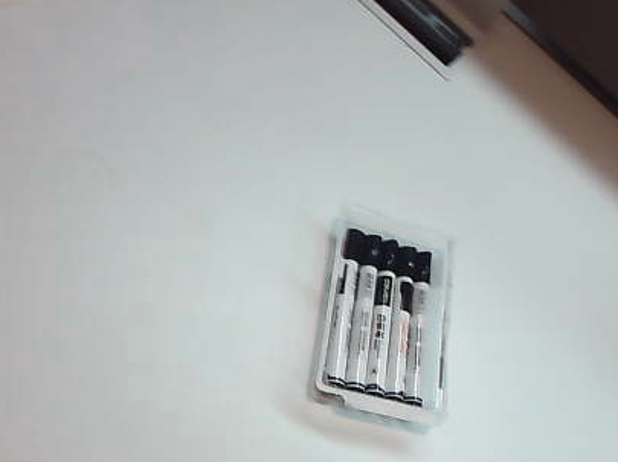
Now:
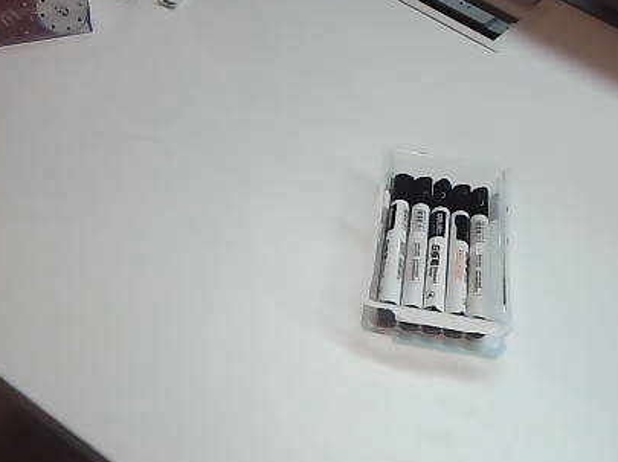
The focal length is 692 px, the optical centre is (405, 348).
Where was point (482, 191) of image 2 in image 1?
[427, 256]
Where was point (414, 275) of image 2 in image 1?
[360, 348]
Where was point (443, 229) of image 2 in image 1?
[388, 297]
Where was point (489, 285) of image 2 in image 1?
[427, 363]
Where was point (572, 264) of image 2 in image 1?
[497, 337]
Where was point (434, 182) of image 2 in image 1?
[383, 241]
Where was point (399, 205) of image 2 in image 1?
[349, 265]
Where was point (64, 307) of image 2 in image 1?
[5, 363]
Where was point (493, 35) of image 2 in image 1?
[446, 59]
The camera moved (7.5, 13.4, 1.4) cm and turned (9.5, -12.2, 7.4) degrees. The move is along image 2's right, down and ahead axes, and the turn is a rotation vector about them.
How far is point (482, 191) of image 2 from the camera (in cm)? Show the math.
Match in image 1: (427, 256)
Lens distortion: small
Corrected for the turn = (427, 256) rotated by (-9.5, 12.2, -7.4) degrees = (572, 359)
Disparity in y = 359 - 191 = 168 px
Pixels from centre = 359 - 348 = 11 px
Depth = (focal length * move down - pixels from centre * move ahead) / disparity = (692 * 13.4 - 11 * 1.4) / 168 = (9272.8 - 15.4) / 168 = 9257.4 / 168 = 55.1 cm
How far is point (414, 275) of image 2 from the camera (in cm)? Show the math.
Match in image 1: (360, 348)
Lens distortion: small
Corrected for the turn = (360, 348) rotated by (-9.5, 12.2, -7.4) degrees = (516, 461)
Disparity in y = 461 - 275 = 186 px
Pixels from centre = 461 - 348 = 113 px
Depth = (focal length * move down - pixels from centre * move ahead) / disparity = (692 * 13.4 - 113 * 1.4) / 186 = (9272.8 - 158.2) / 186 = 9114.6 / 186 = 49.0 cm
